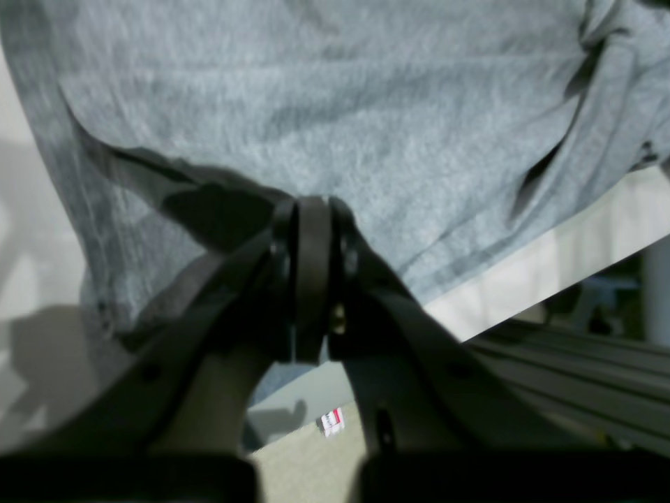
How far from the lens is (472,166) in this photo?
27.1 centimetres

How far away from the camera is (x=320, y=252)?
100 millimetres

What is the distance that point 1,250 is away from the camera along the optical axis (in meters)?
0.158

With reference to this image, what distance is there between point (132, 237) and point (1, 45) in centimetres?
9.9

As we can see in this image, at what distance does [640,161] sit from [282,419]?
0.413 metres

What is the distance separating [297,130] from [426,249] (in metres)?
0.112

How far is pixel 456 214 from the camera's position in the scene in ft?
0.852

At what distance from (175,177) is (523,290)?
0.930ft

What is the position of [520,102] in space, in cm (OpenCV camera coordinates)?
(14.3, -11.5, 30.6)

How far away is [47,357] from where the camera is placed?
0.550ft

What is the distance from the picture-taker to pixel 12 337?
161 mm

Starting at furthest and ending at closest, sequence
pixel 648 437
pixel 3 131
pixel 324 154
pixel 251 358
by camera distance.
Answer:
pixel 648 437 → pixel 324 154 → pixel 3 131 → pixel 251 358

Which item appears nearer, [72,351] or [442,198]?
[72,351]

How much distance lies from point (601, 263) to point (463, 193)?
211 millimetres

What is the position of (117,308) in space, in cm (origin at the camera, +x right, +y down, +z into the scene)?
(-10.7, 2.8, 17.9)

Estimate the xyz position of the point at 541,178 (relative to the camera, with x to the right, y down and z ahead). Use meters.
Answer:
(0.160, -0.057, 0.308)

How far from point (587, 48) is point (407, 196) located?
9.74 inches

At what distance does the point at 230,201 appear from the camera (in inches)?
7.88

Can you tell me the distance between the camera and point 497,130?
291 mm

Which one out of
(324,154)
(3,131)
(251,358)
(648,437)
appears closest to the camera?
(251,358)

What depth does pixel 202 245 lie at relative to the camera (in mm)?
194

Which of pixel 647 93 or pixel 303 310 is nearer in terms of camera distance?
pixel 303 310

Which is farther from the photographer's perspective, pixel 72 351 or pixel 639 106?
pixel 639 106
